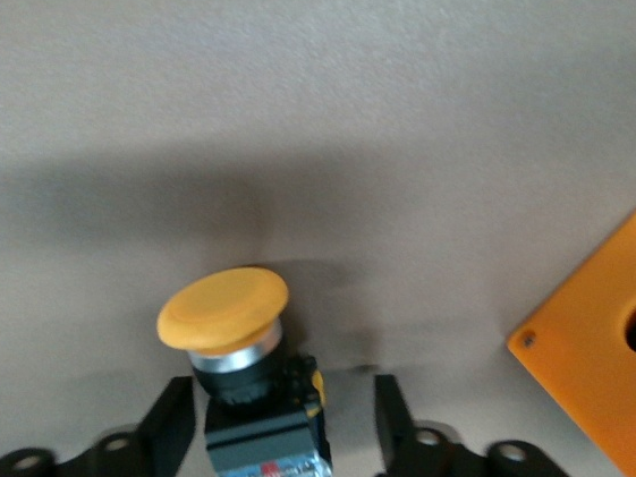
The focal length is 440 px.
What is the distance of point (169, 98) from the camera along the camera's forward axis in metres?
0.121

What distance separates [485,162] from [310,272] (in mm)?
63

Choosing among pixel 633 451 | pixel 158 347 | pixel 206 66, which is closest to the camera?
pixel 633 451

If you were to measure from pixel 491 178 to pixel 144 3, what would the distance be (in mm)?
110

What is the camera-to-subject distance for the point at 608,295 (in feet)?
0.417

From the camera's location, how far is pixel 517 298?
5.74 inches

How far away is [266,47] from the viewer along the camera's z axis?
0.390 feet

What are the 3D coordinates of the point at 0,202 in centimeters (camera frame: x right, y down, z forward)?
(-9.4, -1.1, 12.7)

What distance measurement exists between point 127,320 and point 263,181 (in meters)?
0.063

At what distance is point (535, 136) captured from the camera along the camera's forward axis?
13.0cm

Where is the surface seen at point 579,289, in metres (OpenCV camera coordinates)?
(0.081, 0.016, 0.137)

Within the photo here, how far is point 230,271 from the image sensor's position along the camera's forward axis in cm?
13.6

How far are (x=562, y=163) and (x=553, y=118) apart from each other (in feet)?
0.047

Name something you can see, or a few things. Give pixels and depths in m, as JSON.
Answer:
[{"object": "orange square block", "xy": [617, 357], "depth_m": 0.114}, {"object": "button", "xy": [244, 380], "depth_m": 0.123}]

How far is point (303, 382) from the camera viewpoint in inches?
5.34

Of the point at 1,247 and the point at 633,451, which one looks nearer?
the point at 633,451

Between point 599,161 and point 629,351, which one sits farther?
point 599,161

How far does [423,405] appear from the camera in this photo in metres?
0.156
